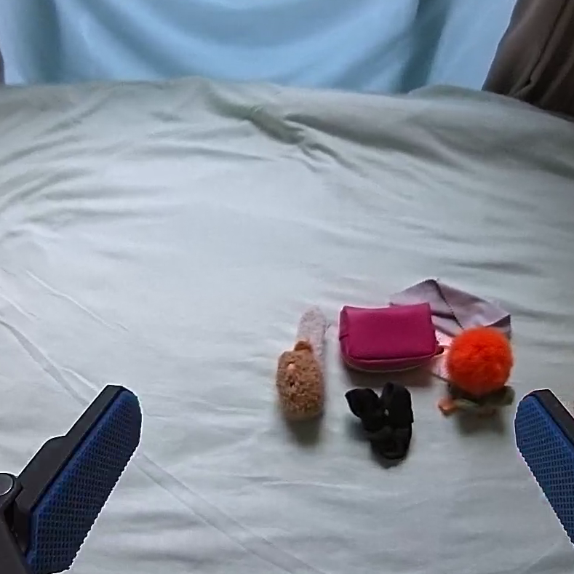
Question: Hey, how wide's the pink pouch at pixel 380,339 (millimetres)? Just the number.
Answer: 64

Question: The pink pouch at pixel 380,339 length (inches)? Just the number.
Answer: 4

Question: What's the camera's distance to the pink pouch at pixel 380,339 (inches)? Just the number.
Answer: 17

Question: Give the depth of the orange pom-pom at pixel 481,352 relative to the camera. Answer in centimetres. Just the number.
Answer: 41

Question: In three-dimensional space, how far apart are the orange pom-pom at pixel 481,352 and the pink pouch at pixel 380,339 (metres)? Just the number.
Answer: 0.10

